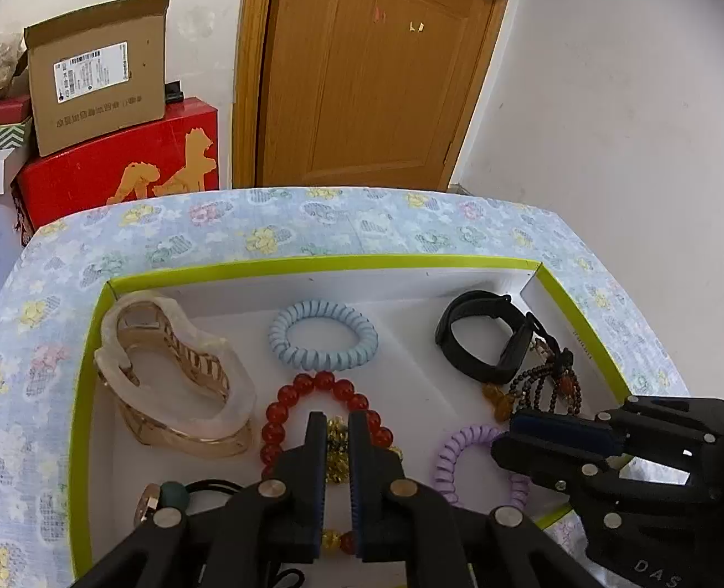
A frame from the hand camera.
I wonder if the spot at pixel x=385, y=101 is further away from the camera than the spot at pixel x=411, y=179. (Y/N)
N
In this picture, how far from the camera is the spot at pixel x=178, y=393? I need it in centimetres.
13.5 cm
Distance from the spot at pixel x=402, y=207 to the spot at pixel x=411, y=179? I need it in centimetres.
101.4 cm
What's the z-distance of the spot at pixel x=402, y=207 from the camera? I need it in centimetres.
30.1 cm
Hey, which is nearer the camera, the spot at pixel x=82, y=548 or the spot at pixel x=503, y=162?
the spot at pixel x=82, y=548
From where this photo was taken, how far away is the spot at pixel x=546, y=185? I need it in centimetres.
110.9 cm
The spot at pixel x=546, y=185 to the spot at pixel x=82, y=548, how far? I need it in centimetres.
140.7 cm
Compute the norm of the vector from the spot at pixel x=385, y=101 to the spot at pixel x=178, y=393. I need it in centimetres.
101.3 cm
